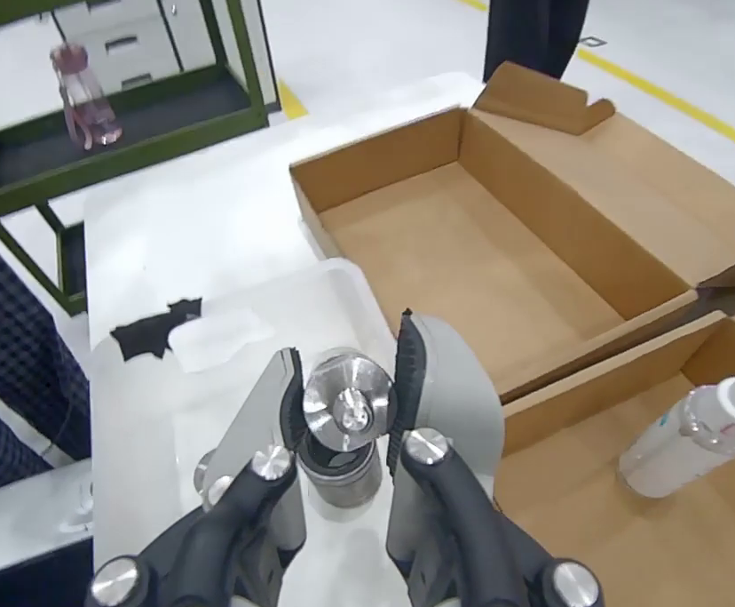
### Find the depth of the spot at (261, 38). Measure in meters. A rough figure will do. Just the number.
1.81

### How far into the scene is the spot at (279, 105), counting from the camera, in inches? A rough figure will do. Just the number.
79

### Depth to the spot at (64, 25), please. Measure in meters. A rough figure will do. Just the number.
1.49

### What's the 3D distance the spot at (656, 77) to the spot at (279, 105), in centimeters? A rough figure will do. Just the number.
171

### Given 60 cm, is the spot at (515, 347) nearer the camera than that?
yes

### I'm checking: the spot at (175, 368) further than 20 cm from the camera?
yes

